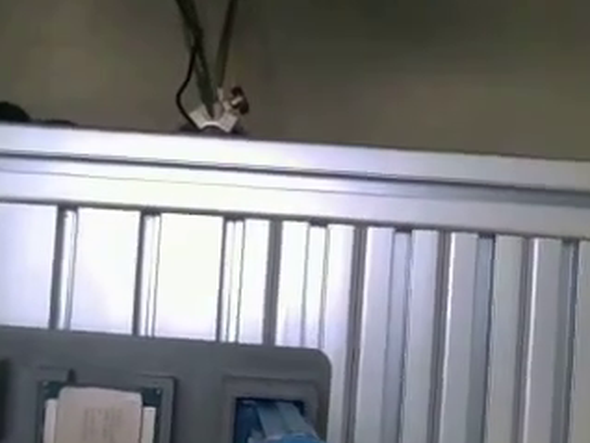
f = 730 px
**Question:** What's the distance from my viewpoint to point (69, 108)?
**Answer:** ~1.192 m

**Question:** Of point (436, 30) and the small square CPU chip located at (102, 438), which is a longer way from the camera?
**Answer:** point (436, 30)

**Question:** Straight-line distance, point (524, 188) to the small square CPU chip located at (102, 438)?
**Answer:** ~0.225 m

